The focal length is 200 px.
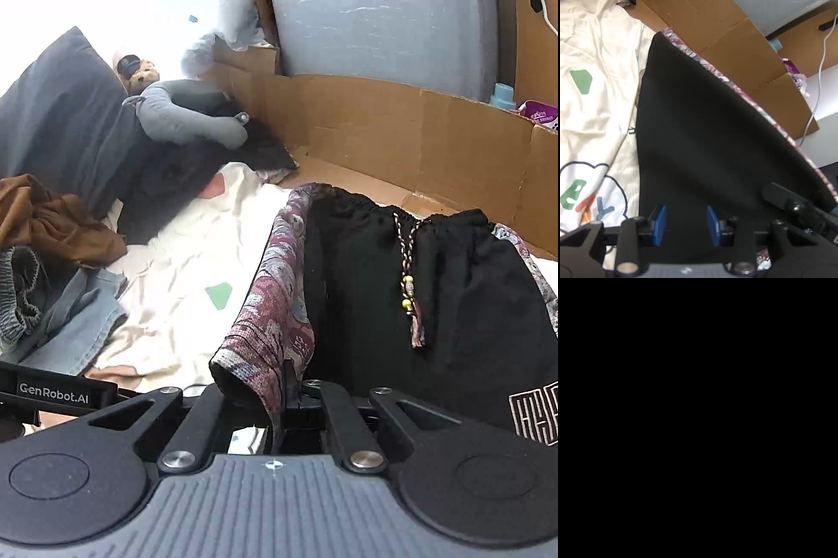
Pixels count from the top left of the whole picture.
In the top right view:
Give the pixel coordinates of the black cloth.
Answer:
(702, 121)

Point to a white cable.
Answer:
(824, 53)

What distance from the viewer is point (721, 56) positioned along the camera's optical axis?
0.615 metres

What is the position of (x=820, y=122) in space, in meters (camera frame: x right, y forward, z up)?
(0.437, 0.615, 0.070)

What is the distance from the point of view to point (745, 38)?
554 mm

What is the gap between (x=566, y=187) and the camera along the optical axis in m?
0.209

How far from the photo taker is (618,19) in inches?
15.32

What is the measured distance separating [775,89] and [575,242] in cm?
65.6

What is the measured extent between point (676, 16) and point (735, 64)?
258mm

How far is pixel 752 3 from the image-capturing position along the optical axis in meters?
0.508

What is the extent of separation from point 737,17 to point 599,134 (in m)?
0.521

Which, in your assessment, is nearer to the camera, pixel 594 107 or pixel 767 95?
pixel 594 107

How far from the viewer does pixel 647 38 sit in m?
0.443

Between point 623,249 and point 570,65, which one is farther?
point 570,65

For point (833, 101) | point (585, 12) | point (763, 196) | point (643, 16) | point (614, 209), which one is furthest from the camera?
point (833, 101)

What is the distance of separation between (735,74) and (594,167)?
1.748ft

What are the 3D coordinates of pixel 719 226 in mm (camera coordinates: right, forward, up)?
(12, 99, -47)

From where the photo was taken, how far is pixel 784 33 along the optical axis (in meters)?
0.737

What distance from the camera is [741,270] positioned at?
54 mm
